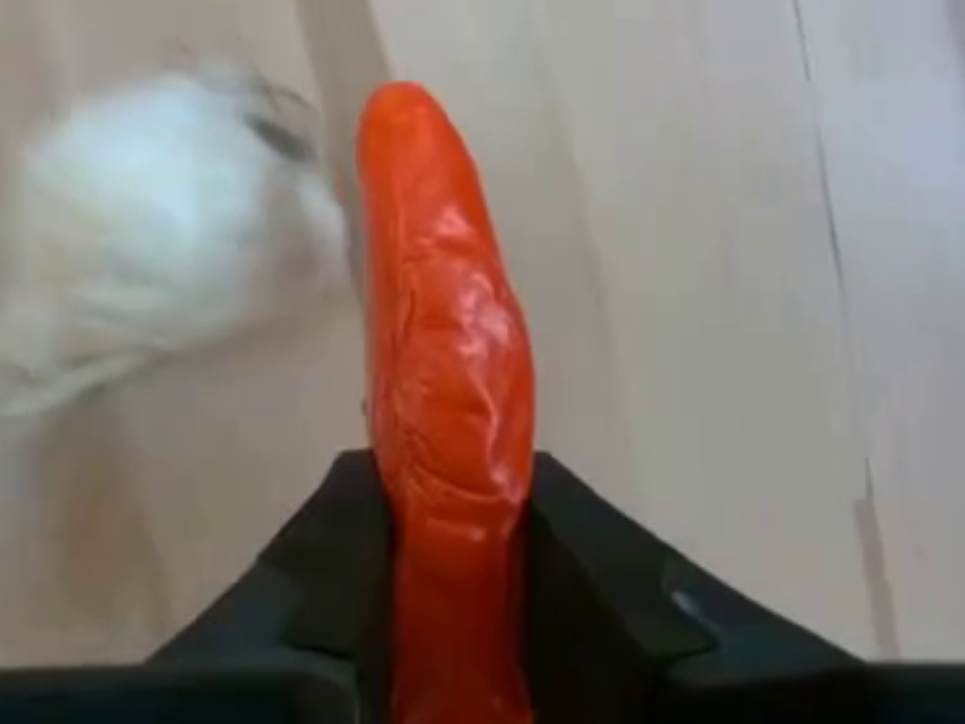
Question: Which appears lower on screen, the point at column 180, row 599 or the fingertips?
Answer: The point at column 180, row 599

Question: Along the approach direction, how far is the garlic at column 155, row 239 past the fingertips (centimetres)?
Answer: 0.9 centimeters

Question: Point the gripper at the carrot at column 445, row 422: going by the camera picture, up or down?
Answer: Up

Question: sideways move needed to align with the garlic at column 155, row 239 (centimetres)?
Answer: Left by 3.7 centimeters

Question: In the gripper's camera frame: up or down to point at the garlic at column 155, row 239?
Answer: Up

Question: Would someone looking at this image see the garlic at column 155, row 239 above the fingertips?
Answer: Yes

